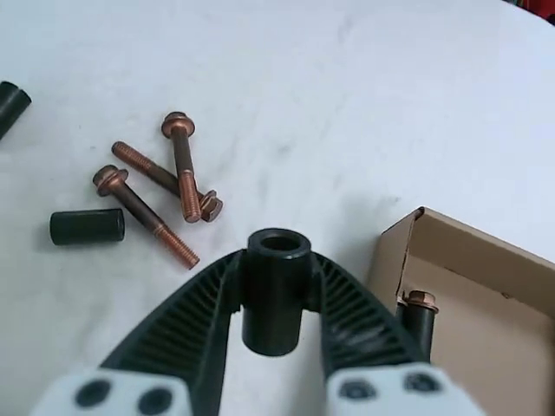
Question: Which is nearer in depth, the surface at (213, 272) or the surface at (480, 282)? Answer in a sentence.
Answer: It looks like the surface at (213, 272) is nearer.

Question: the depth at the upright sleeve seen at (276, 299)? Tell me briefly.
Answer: Somewhere near 121 mm.

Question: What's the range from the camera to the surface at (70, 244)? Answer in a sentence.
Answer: It's 208 mm away.

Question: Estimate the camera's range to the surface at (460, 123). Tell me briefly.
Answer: Around 336 mm.

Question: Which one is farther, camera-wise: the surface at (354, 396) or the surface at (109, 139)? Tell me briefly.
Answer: The surface at (109, 139), I'd say.

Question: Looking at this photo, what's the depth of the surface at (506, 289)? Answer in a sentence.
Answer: The surface at (506, 289) sits about 271 mm away.

